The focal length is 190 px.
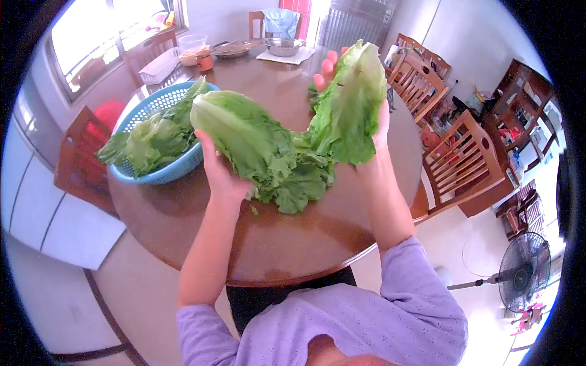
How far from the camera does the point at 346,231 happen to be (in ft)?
1.265

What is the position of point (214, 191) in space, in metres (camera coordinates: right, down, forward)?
(-0.112, -0.004, 0.277)

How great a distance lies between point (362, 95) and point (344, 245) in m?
0.302

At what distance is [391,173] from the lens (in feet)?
0.847

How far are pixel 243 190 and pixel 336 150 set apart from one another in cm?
16.1

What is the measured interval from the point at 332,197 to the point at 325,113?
0.668ft

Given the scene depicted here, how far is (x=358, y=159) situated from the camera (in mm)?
234

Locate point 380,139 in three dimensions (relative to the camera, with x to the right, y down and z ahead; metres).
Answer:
(0.134, -0.078, 0.233)

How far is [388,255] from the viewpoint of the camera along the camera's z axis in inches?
11.48

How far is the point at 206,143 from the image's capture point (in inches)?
9.75

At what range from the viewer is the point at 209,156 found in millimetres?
256

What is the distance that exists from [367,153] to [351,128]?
0.040 m

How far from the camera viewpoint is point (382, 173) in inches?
9.85

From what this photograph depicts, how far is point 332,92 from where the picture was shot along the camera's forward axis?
0.717 ft

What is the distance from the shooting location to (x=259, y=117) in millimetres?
256

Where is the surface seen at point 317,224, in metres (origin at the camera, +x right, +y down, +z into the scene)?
(0.065, 0.062, 0.387)
